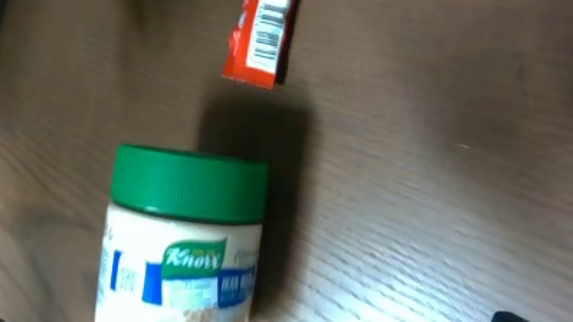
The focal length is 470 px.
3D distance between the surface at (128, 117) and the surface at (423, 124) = 16.8 cm
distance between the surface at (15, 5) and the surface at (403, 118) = 30.8 cm
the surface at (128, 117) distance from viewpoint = 27.0 cm
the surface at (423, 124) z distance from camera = 18.8 cm
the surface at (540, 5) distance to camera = 17.1 cm
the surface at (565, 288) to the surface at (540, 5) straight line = 9.6 cm
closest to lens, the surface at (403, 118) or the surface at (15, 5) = the surface at (403, 118)
